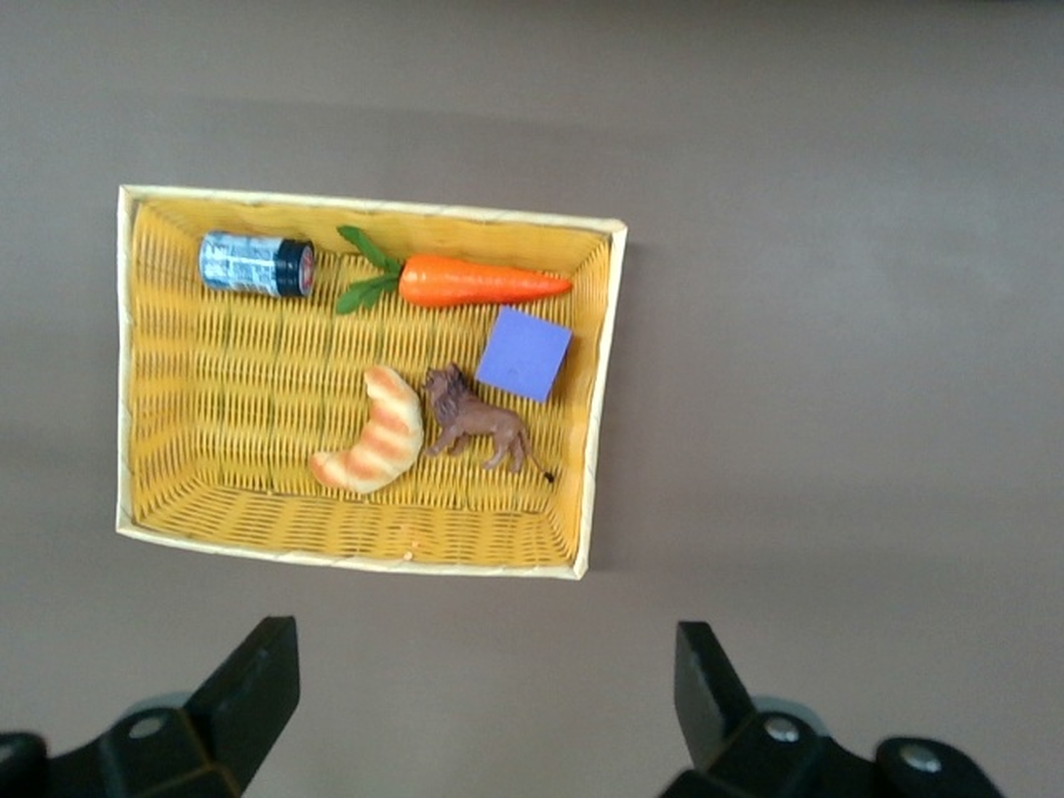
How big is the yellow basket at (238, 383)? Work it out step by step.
Real span ≈ 38.2 cm
Edges: (120, 366), (601, 402)
Span in pixels = √((601 - 120)² + (402 - 366)²) = 482 px
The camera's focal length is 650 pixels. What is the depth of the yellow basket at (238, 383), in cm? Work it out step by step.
Depth = focal length · real span / span in pixels = 650 · 38.2 / 482 = 51.5 cm
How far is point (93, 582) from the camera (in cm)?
58.9
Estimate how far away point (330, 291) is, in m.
0.559
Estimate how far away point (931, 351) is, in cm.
57.6
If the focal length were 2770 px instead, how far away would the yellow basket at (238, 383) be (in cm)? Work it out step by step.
Depth = focal length · real span / span in pixels = 2770 · 38.2 / 482 = 219.5 cm
